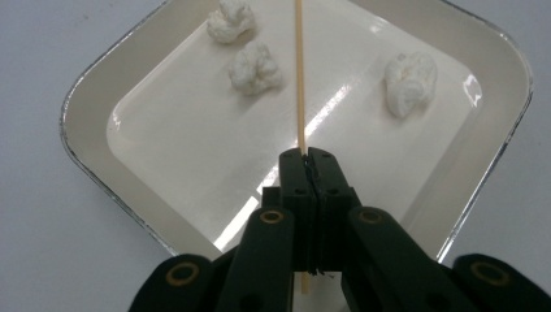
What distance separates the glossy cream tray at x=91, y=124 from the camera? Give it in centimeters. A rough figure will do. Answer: 12 centimeters
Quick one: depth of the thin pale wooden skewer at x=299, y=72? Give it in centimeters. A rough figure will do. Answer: 13 centimeters
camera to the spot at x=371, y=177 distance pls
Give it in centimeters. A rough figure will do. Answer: 12 centimeters
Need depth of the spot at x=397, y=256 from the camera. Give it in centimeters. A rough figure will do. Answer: 6 centimeters
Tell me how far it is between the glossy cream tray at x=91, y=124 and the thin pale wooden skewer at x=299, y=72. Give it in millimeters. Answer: 94 millimeters
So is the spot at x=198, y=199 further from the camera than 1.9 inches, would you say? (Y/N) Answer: Y
